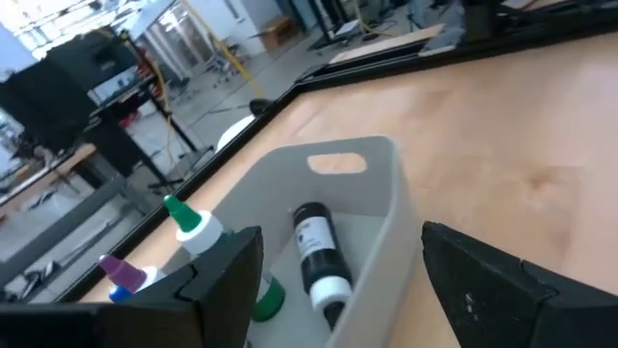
1. In the image seen by the wrist camera, must the arm shift upward or downward to aim at the bottle seen at [326, 275]?
To point straight at the bottle seen at [326, 275], the robot's hand shifts in its camera picture down.
2. how much further does the gripper need to advance to be level with the bottle seen at [326, 275]
The axial distance from the jaws to the bottle seen at [326, 275] is 77 millimetres.
